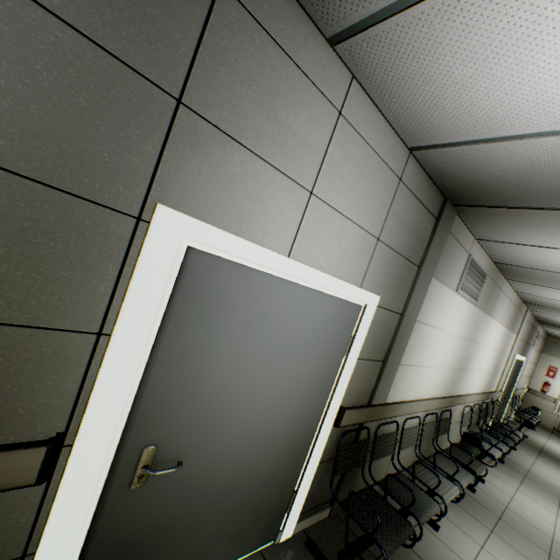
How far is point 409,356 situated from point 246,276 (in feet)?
8.05

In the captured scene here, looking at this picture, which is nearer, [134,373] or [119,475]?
[134,373]

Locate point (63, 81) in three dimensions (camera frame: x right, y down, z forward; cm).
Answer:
(-69, -63, 89)

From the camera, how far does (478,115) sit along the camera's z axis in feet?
5.09

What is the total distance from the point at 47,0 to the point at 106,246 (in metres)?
0.74

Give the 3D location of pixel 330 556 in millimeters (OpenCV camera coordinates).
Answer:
(421, 2320, 2346)

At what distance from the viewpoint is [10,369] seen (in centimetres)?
98

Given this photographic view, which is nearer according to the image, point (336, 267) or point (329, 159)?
point (329, 159)

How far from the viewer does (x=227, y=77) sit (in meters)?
1.19

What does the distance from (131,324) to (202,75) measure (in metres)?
1.06

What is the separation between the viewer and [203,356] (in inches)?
56.6

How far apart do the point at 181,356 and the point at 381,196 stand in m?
1.72

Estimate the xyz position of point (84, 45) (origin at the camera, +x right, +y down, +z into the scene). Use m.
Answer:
(-0.63, -0.75, 0.90)

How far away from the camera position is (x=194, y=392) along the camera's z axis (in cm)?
146

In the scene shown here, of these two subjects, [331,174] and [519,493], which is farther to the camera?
[519,493]

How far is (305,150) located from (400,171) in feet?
3.23

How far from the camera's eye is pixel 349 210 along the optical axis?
188 centimetres

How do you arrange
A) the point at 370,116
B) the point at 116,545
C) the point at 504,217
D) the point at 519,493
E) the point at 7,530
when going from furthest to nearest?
the point at 519,493 → the point at 504,217 → the point at 370,116 → the point at 116,545 → the point at 7,530

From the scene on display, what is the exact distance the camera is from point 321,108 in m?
1.54

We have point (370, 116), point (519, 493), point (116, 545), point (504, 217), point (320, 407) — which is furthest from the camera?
point (519, 493)

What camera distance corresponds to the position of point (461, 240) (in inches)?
126

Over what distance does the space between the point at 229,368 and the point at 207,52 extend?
1473 millimetres

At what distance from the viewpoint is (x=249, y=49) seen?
122 centimetres
